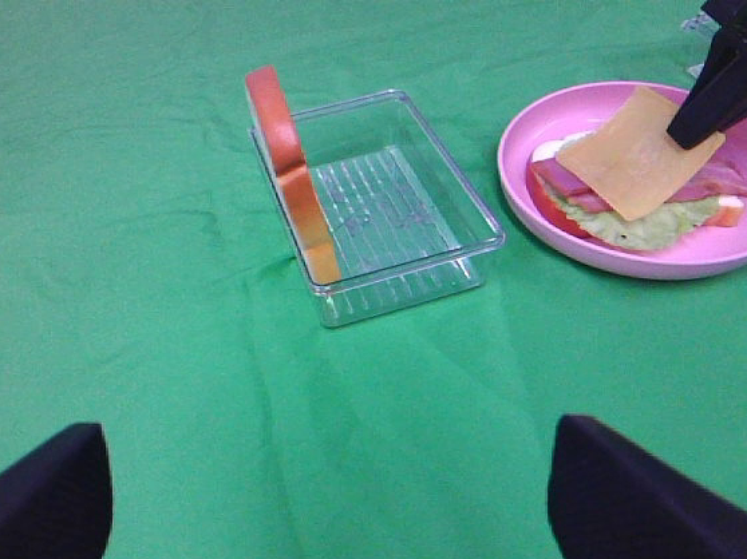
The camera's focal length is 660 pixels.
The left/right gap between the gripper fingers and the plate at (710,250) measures 27 cm to the right.
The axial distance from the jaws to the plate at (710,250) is 34 cm.
